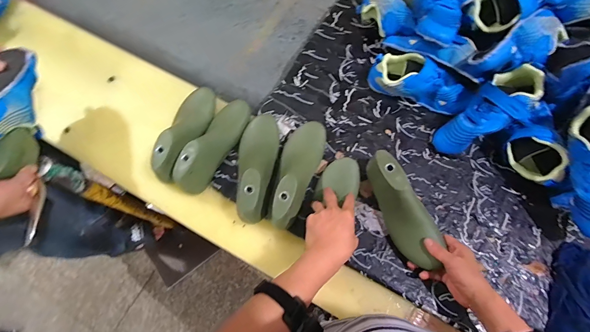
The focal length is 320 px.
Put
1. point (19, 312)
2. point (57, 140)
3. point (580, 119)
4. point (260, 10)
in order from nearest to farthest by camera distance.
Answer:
point (580, 119) → point (57, 140) → point (260, 10) → point (19, 312)

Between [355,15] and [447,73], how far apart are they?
267mm

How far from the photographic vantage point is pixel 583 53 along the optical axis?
1.750 feet

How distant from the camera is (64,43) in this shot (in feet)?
2.451

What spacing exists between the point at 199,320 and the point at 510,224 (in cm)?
106.6

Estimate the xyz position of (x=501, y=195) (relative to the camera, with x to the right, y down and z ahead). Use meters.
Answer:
(0.395, 0.056, 0.612)

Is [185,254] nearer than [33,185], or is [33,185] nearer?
[33,185]

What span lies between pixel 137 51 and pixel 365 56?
1.871 feet

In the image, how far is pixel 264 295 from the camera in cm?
39.4

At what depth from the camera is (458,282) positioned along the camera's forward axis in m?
0.497

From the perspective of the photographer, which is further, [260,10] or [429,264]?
[260,10]

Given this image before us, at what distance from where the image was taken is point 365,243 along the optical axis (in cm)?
58.3

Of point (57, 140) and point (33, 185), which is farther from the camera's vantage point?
point (57, 140)

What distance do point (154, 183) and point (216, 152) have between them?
138 mm

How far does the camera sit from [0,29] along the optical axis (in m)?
0.764

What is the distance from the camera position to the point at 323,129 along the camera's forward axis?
0.624m

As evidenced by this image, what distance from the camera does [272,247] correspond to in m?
0.592

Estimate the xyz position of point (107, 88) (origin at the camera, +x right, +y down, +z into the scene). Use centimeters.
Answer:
(-42.8, -17.6, 73.0)

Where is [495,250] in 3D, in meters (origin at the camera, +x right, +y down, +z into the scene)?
(0.360, 0.151, 0.575)

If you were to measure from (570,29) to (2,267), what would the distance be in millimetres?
1935

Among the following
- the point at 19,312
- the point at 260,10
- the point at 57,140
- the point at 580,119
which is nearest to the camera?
the point at 580,119

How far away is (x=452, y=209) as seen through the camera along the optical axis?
60.2 centimetres

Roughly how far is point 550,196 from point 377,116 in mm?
359
